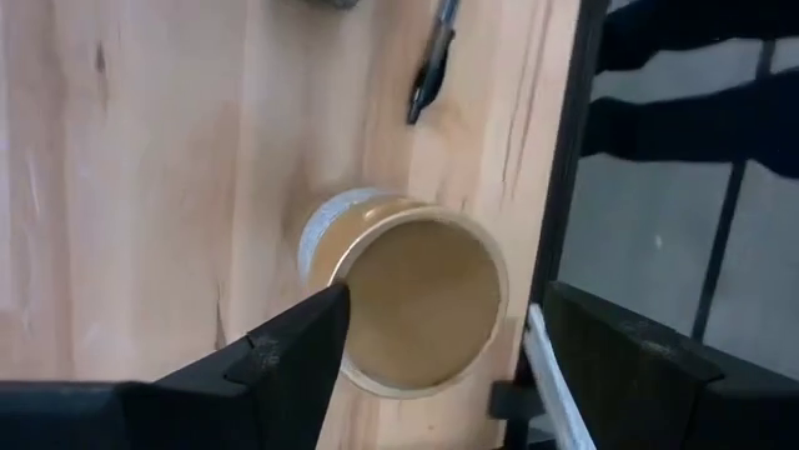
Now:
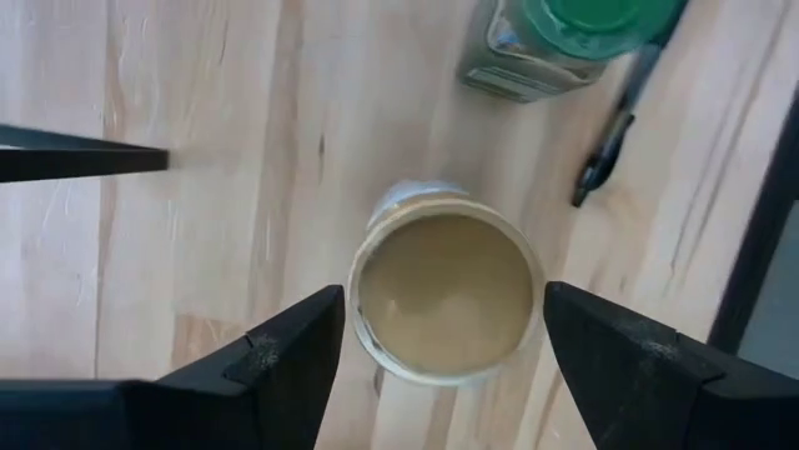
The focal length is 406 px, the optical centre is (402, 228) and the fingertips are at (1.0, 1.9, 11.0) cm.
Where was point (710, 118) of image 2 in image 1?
[519, 40]
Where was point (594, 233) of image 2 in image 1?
[432, 153]
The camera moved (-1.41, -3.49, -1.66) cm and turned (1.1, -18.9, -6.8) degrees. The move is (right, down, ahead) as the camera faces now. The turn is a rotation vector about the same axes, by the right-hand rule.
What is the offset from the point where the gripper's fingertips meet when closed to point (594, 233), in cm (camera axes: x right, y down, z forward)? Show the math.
Same point in image 1: (432, 153)
Lens distortion: small
With the camera's turn undone = (432, 153) rotated by (-1.1, 18.9, 6.8) degrees = (584, 168)
Shift in y = 168 - 233 = -65 px
Pixels from centre = 168 - 228 = -60 px
Depth = (focal length * move down - pixels from centre * move ahead) / shift = (406 * (-3.49) - (-60) * (-1.66)) / (-65) = (-1416.94 - 99.6) / (-65) = -1516.54 / (-65) = 23.3 cm
Right of the camera = (x - centre x) * depth / focal length = (594 - 402) * 23.3 / 406 = 11.0 cm
Down from the camera = (y - centre y) * depth / focal length = (233 - 228) * 23.3 / 406 = 0.3 cm
Offset = (right, down, depth) - fingertips = (11.0, 0.3, 23.3) - (1.0, 1.9, 11.0) = (10.0, -1.6, 12.3) cm
Is that point where the fingertips would close? no
